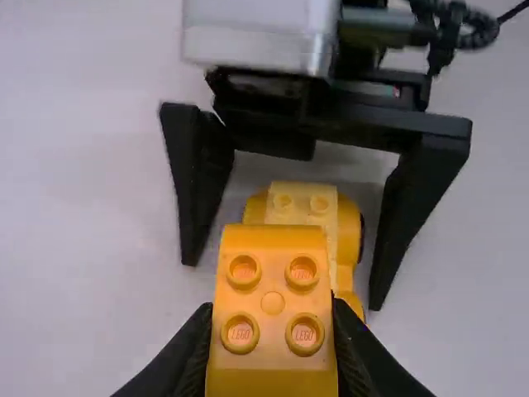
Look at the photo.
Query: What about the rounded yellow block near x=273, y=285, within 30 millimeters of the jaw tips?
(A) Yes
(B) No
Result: (A) Yes
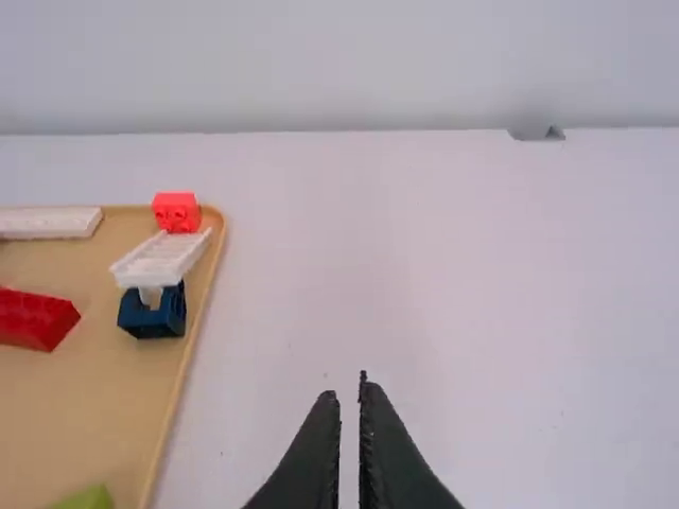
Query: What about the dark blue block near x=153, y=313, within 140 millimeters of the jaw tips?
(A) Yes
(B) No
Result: (B) No
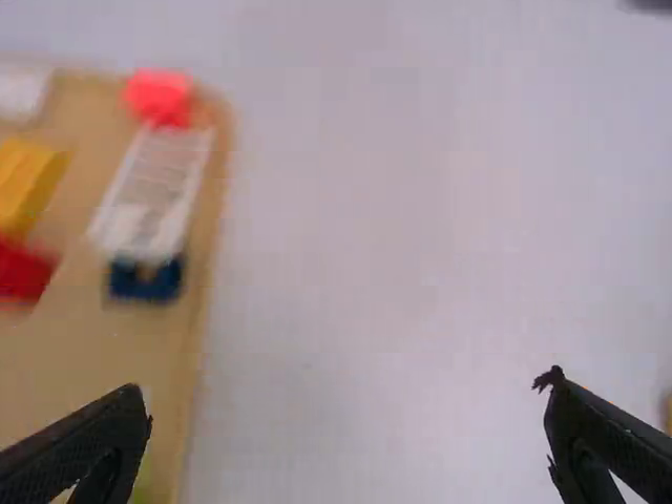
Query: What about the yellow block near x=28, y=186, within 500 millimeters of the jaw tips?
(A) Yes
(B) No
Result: (A) Yes
